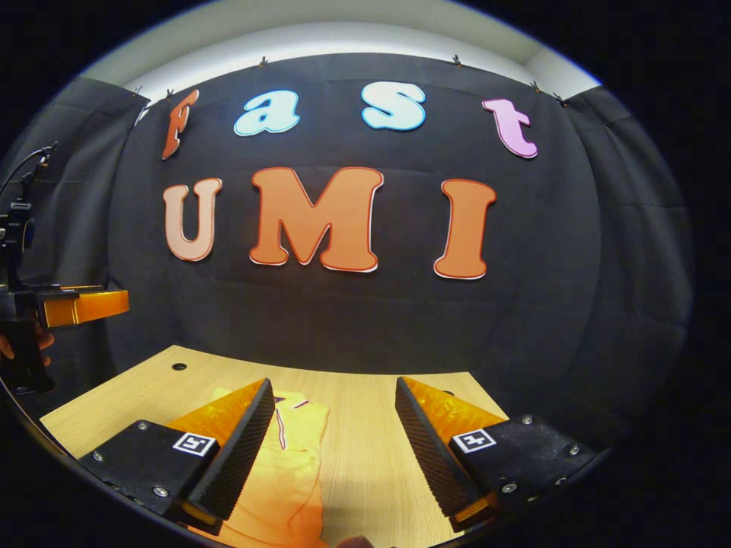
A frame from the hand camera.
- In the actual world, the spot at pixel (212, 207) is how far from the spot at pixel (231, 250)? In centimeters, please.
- That's roughly 17.2cm.
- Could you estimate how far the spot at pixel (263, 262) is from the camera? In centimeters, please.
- Looks like 65.9cm.
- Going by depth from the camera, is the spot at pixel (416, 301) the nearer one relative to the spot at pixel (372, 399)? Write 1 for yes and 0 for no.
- 0
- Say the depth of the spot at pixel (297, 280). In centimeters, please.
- About 67.4cm from the camera.
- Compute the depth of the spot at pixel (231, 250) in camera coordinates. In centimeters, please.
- The depth is 65.4cm.
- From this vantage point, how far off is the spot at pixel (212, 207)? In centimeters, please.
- Roughly 62.1cm from the viewpoint.
